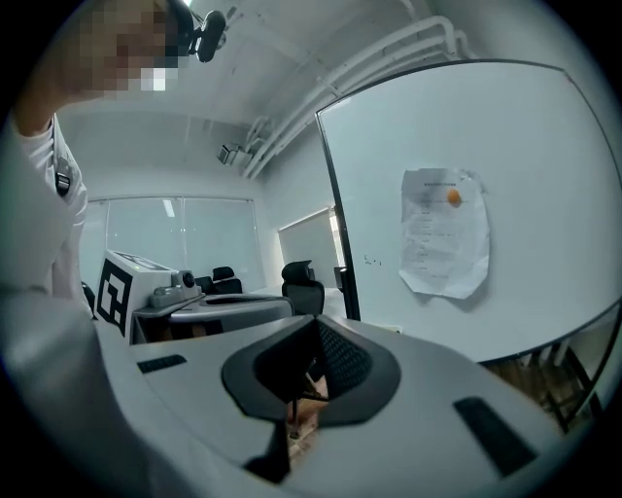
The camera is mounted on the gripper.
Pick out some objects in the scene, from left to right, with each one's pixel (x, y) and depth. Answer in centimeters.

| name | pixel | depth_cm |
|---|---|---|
| black office chair | [206, 283] | 128.1 |
| whiteboard | [219, 232] | 210.4 |
| black office chair | [224, 281] | 194.3 |
| projector | [234, 156] | 219.6 |
| black office chair | [307, 295] | 103.7 |
| whiteboard | [312, 238] | 218.6 |

